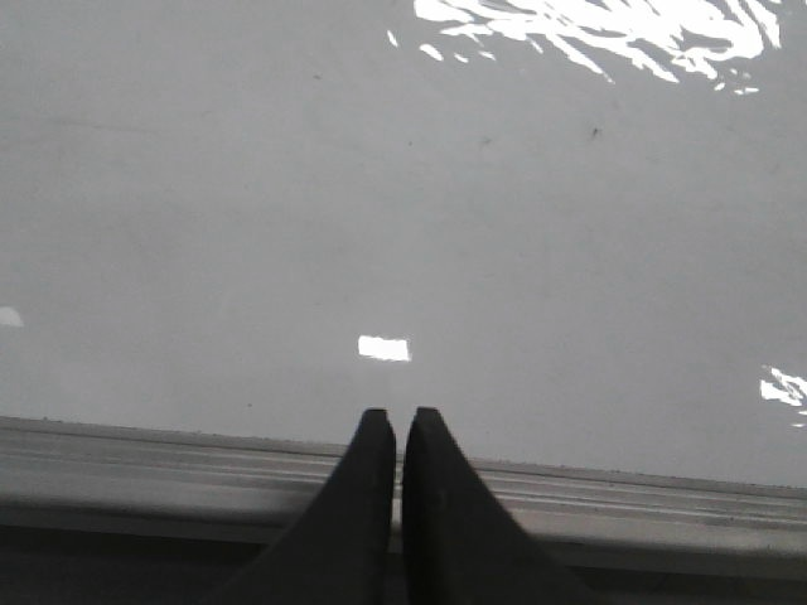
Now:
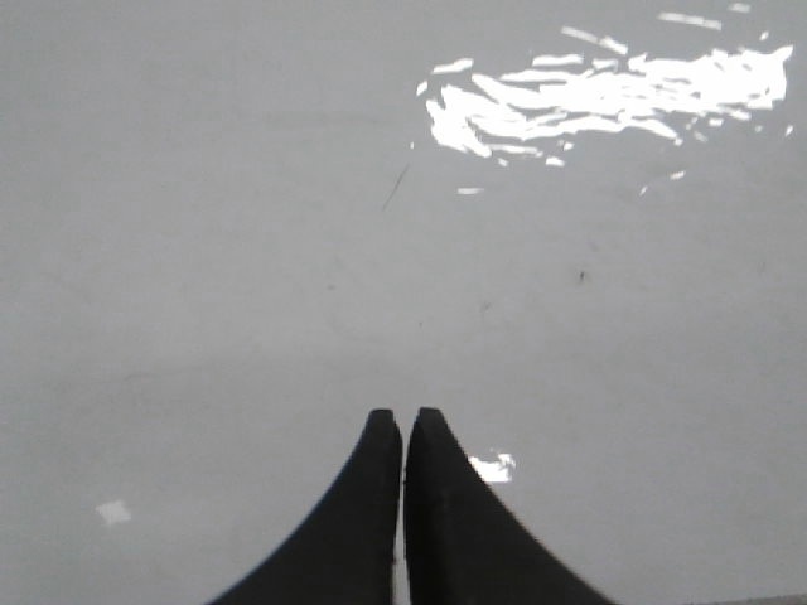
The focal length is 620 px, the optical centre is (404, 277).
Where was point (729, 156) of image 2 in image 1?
[778, 42]
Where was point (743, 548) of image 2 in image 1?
[675, 434]
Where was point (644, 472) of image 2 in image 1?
[603, 344]
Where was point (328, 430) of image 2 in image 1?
[286, 234]
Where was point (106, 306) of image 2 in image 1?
[42, 30]
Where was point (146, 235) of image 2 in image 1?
out of view
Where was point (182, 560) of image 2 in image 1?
[97, 336]
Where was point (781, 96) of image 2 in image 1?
out of view
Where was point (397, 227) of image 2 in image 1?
[409, 25]
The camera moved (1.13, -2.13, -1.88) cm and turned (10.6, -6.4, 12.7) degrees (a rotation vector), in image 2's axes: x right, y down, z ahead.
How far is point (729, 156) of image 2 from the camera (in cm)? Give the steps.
Match in image 1: (778, 42)
Lens distortion: small
Corrected for the turn = (778, 42) rotated by (-10.6, 6.4, -12.7) degrees = (800, 71)
Parallax in y = 71 − 156 = -85 px
Pixels from centre = 71 − 277 = -206 px
Depth = (focal length × move down − pixels from centre × move ahead) / parallax = (620 × (-2.13) − (-206) × (-1.88)) / (-85) = (-1320.6 − 387.28) / (-85) = -1707.88 / (-85) = 20.1 cm
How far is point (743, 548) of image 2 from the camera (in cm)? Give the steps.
Match in image 1: (675, 434)
Lens distortion: small
Corrected for the turn = (675, 434) rotated by (-10.6, 6.4, -12.7) degrees = (827, 495)
Parallax in x = 827 − 743 = 84 px
Pixels from centre = 827 − 404 = 423 px
Depth = (focal length × move right − pixels from centre × move ahead) / parallax = (620 × 1.13 − 423 × (-1.88)) / 84 = (700.6 − (-795.24)) / 84 = 1495.84 / 84 = 17.8 cm
